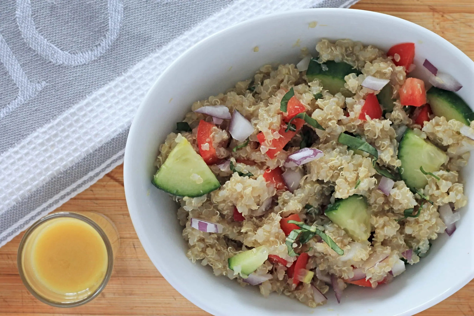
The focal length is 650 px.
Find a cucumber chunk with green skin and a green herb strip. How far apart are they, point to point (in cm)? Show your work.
Cucumber chunk with green skin: at (185, 173), depth ≈ 31.2 cm
Green herb strip: at (311, 234), depth ≈ 31.5 cm
Difference in the image plane ≈ 6.8 cm
Depth difference = 31.5 − 31.2 = 0.3 cm
Total distance = √(difference in the image plane² + depth difference²) = √(6.8² + 0.3²) = 6.8 cm
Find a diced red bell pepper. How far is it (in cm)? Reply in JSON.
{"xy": [282, 138], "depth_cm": 31.9}
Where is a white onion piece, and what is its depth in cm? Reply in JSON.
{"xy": [303, 156], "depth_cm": 31.7}
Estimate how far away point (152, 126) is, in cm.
32.0
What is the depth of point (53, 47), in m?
0.377
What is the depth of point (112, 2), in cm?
37.6
